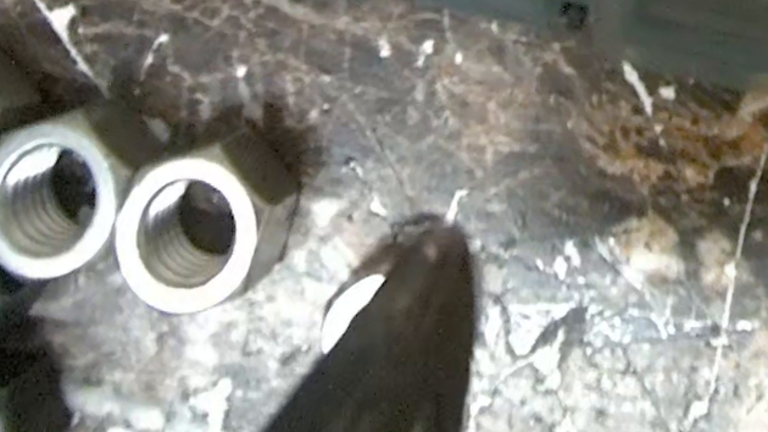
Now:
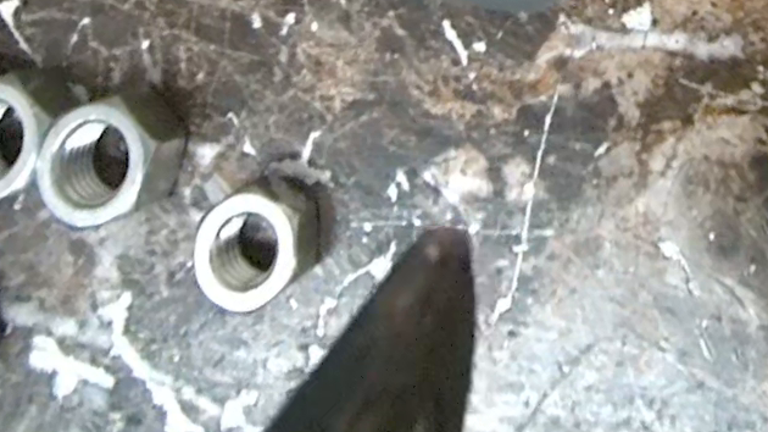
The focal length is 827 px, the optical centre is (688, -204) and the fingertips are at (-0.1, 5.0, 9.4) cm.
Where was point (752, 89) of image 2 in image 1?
out of view
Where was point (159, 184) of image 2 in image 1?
[268, 253]
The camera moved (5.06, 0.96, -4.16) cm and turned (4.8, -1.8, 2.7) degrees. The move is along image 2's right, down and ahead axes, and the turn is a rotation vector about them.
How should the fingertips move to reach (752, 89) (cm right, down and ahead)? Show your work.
In image 1: out of view, so can't triangulate
Estimated depth ~ 18.3 cm
Right of the camera ~ 1.4 cm
Down from the camera ~ 6.1 cm
Offset = (right, down, depth) - fingertips = (1.4, 6.1, 18.3) - (-0.1, 5.0, 9.4) = (1.5, 1.1, 8.9) cm
Between the fingers? no
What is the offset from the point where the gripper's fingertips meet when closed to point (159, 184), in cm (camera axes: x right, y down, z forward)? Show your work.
In image 1: (268, 253)
Lens distortion: small
Corrected for the turn = (268, 253) rotated by (-4.8, 1.8, -2.7) degrees = (303, 360)
Disparity in y = 360 - 184 = 176 px
Pixels from centre = 360 - (-204) = 564 px
Depth = (focal length * move down - pixels from centre * move ahead) / disparity = (827 * 0.96 - 564 * (-4.16)) / 176 = (793.92 - (-2346.24)) / 176 = 3140.16 / 176 = 17.8 cm
Right of the camera ~ -11.5 cm
Down from the camera ~ 7.8 cm
Offset = (right, down, depth) - fingertips = (-11.5, 7.8, 17.8) - (-0.1, 5.0, 9.4) = (-11.4, 2.8, 8.4) cm
Between the fingers? no
